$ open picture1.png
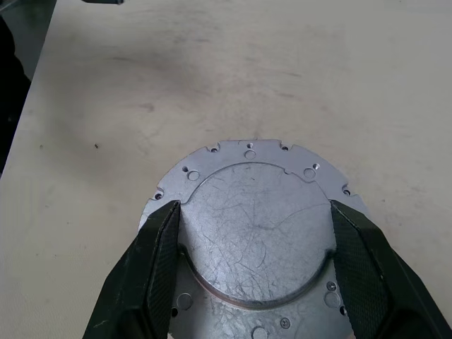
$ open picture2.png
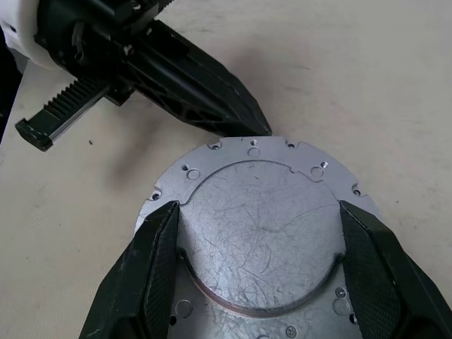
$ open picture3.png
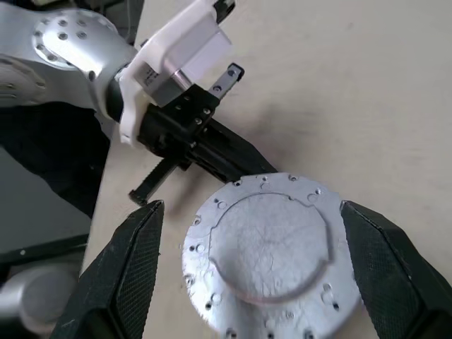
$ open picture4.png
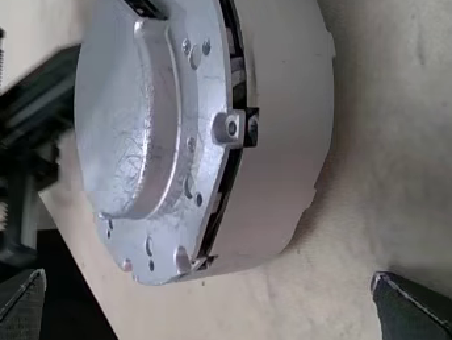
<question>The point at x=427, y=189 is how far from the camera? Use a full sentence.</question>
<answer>From the viewpoint of this photo, the point at x=427, y=189 is 10.1 centimeters away.</answer>
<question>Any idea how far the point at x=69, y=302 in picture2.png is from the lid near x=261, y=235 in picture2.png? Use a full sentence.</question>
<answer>Taking depth into account, the point at x=69, y=302 in picture2.png and the lid near x=261, y=235 in picture2.png are 9.3 centimeters apart.</answer>
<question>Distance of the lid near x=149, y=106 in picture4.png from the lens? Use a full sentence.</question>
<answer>The lid near x=149, y=106 in picture4.png sits 10.6 centimeters from the camera.</answer>
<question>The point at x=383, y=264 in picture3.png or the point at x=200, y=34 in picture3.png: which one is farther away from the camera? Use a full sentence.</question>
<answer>As for the point at x=383, y=264 in picture3.png and the point at x=200, y=34 in picture3.png, the farther away is the point at x=200, y=34 in picture3.png.</answer>
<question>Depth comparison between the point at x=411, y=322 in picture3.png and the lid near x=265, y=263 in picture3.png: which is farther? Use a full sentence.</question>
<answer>Comparing how far the point at x=411, y=322 in picture3.png and the lid near x=265, y=263 in picture3.png are from the camera, the farther is the lid near x=265, y=263 in picture3.png.</answer>
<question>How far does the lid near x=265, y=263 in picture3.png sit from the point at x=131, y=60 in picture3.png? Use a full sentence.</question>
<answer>The distance of the point at x=131, y=60 in picture3.png from the lid near x=265, y=263 in picture3.png is about 15.7 centimeters.</answer>
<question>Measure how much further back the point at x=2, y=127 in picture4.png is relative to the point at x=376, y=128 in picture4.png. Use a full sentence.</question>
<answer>From the viewpoint, the point at x=2, y=127 in picture4.png is farther than the point at x=376, y=128 in picture4.png by approximately 9.6 centimeters.</answer>
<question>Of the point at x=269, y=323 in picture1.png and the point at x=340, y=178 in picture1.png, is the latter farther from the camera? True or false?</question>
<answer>True</answer>
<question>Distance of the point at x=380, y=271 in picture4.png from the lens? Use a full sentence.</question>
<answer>The z-distance from the camera to the point at x=380, y=271 in picture4.png is 10.4 centimeters.</answer>
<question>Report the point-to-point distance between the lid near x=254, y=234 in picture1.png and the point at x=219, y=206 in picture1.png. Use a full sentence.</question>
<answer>Measured in 3D, the distance from the lid near x=254, y=234 in picture1.png to the point at x=219, y=206 in picture1.png is 1.6 centimeters.</answer>
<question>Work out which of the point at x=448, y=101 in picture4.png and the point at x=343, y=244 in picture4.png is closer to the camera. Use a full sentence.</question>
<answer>Of the two, the point at x=448, y=101 in picture4.png and the point at x=343, y=244 in picture4.png, the one nearest the camera is the point at x=448, y=101 in picture4.png.</answer>
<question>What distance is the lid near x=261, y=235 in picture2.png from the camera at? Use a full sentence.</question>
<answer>The camera is separated from the lid near x=261, y=235 in picture2.png by 9.7 centimeters.</answer>
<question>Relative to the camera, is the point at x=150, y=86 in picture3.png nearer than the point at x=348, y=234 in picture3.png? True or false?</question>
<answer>False</answer>
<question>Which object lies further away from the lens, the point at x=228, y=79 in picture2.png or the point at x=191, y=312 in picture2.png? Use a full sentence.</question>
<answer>Between the point at x=228, y=79 in picture2.png and the point at x=191, y=312 in picture2.png, the object deeper in the scene is the point at x=228, y=79 in picture2.png.</answer>
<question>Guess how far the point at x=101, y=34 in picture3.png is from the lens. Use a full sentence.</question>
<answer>Measured from the camera, the point at x=101, y=34 in picture3.png is 19.4 centimeters away.</answer>
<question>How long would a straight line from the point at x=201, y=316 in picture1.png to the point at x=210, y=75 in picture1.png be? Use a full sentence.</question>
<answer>The distance from the point at x=201, y=316 in picture1.png to the point at x=210, y=75 in picture1.png is 16.6 centimeters.</answer>
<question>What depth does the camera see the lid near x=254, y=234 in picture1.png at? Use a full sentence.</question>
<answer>Relative to the camera, the lid near x=254, y=234 in picture1.png sits at a depth of 9.6 centimeters.</answer>
